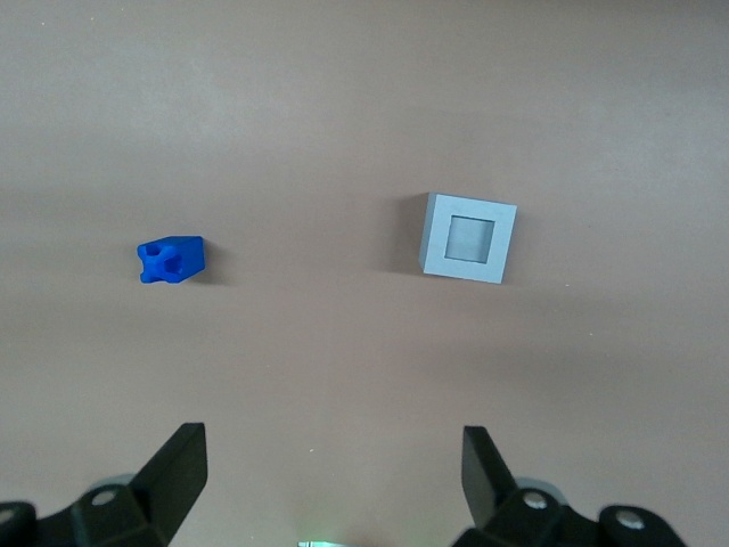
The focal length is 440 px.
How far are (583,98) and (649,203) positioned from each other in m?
0.161

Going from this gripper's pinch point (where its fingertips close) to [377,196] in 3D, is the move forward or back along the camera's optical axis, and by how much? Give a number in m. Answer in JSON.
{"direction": "forward", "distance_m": 0.409}

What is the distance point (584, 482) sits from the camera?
65.5 centimetres

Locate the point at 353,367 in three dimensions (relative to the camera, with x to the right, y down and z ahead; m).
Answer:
(-0.022, 0.131, 0.619)

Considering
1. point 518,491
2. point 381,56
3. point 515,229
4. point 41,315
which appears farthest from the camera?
point 41,315

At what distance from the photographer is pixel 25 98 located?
1.790 ft

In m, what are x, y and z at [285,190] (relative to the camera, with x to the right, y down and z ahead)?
(-0.109, -0.107, 0.566)

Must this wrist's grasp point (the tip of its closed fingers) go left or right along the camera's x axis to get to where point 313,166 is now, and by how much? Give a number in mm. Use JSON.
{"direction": "left", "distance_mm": 61}

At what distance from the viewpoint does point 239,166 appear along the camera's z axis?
56.0 cm

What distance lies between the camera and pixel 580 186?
0.556 metres

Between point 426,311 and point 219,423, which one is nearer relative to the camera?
point 426,311

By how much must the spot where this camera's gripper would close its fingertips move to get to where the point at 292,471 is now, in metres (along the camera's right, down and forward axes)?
(-0.107, 0.244, 0.504)

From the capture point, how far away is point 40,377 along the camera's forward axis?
631 mm

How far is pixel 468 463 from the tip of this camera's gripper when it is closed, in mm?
45

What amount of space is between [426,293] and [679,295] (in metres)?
0.342

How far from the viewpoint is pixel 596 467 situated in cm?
64.9

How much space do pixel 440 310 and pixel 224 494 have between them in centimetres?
43.7

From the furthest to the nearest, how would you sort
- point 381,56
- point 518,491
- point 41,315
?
point 41,315 > point 381,56 > point 518,491

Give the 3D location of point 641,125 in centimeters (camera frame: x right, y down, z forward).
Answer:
(33.8, -18.4, 54.0)

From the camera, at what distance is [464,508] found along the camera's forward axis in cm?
66.9

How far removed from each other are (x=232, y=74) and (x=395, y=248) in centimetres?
29.6

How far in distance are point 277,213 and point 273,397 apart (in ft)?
0.865

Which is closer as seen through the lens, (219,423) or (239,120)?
(239,120)

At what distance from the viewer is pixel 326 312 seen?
601 mm

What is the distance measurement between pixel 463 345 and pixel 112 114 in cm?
54.8

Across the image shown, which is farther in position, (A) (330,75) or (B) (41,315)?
(B) (41,315)

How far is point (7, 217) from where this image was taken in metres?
0.579
